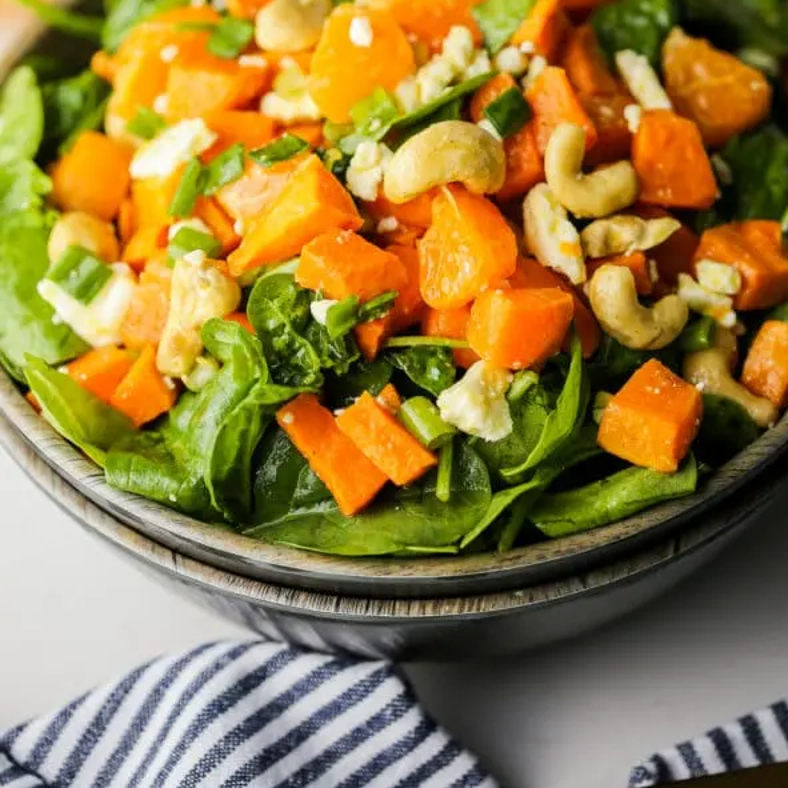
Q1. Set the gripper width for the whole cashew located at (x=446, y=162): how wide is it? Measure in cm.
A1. 1.3 cm.

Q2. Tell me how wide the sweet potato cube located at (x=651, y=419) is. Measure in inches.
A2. 0.7 in.

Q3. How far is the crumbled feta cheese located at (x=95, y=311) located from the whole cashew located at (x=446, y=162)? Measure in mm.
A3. 84 mm.

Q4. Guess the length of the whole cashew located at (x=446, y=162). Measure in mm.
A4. 24 mm.

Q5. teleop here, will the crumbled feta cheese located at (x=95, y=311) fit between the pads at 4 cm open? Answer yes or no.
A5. Yes.

